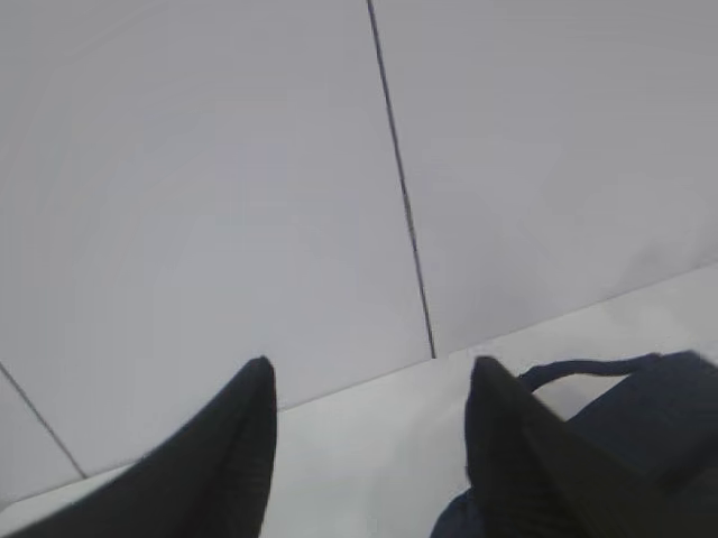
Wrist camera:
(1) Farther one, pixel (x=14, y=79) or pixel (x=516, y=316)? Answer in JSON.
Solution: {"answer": "pixel (x=516, y=316)"}
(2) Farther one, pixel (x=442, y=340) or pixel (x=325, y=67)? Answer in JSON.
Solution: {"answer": "pixel (x=442, y=340)"}
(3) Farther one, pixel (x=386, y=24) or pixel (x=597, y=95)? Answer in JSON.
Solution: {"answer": "pixel (x=597, y=95)"}
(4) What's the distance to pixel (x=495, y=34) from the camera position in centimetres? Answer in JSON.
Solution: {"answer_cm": 37.6}
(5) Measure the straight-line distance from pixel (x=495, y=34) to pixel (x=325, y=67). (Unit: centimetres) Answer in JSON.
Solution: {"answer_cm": 11.8}
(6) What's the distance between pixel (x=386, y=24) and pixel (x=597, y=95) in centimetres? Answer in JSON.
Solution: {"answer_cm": 17.6}
